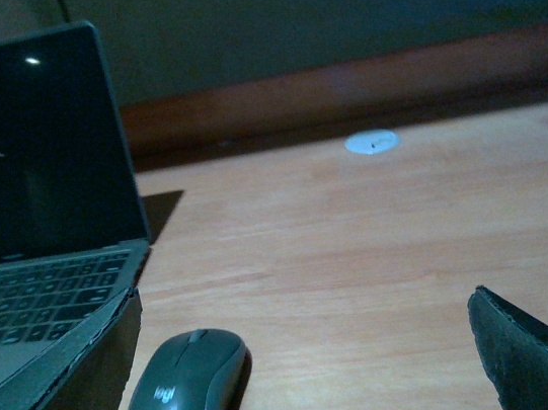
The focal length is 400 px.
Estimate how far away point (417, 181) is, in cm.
40.2
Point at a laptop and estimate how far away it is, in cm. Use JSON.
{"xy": [6, 301], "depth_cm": 34.5}
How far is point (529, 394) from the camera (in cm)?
8.0
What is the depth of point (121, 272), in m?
0.350
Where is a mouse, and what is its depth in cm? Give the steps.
Pixel: (188, 382)
Edge pixels: (140, 379), (226, 406)
Span in the image = sqrt((226 - 140)^2 + (406 - 379)^2) = 90 px
Physical span ≈ 5.0 cm
Depth = focal length * physical span / span in the image = 400 * 5.0 / 90 = 22.2 cm
